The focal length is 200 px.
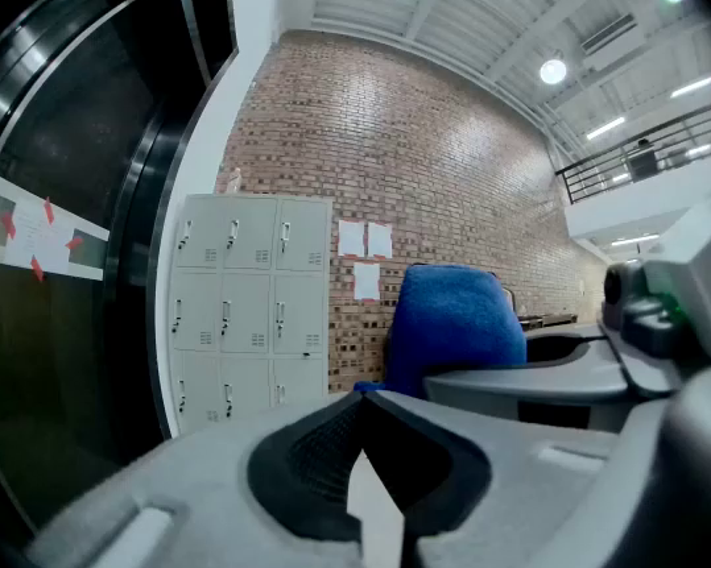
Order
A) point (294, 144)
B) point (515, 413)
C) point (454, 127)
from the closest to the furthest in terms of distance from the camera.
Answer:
point (515, 413) → point (294, 144) → point (454, 127)

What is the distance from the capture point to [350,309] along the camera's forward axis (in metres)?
1.549

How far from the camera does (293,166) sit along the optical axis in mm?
1587

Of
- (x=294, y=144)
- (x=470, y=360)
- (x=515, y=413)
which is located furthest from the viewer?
(x=294, y=144)

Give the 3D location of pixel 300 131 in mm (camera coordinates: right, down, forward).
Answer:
(-537, -1471, 1645)

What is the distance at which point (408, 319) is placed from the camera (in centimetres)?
10.8

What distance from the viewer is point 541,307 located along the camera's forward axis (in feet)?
7.029

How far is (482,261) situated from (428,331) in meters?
2.266

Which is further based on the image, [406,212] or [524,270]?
[524,270]

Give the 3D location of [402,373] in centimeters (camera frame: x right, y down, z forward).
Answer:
(2.8, 5.4, 11.0)

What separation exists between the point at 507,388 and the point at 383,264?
161.9 centimetres

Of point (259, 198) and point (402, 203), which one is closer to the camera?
point (259, 198)

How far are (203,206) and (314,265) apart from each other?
76.8cm

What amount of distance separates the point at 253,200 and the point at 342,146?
114.0 centimetres

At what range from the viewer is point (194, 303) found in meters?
0.922

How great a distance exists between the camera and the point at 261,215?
3.499 ft

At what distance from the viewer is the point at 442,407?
0.254 feet

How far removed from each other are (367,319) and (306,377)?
0.704 metres

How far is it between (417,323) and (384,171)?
2011 millimetres

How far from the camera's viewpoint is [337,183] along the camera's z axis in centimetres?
165.2

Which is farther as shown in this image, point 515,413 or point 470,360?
point 470,360

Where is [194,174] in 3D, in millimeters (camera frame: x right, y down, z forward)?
(-1118, -777, 1096)

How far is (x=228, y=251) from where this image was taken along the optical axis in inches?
39.45
